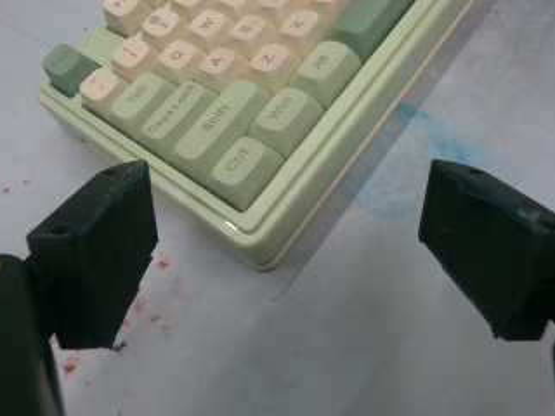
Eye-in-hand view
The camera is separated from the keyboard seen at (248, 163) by 12.0 cm.
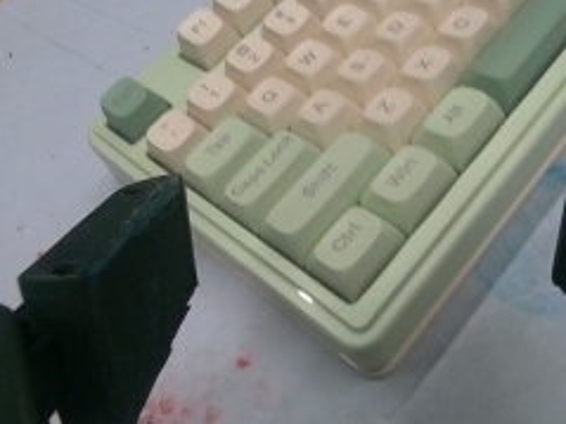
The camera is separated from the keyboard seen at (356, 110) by 15.8 cm.
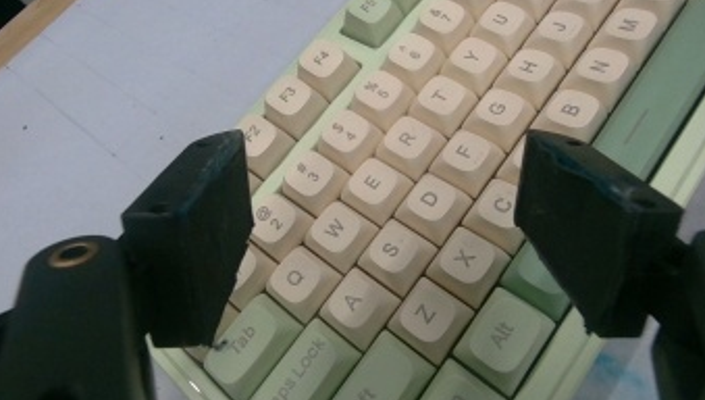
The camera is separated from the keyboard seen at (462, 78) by 15.3 cm.
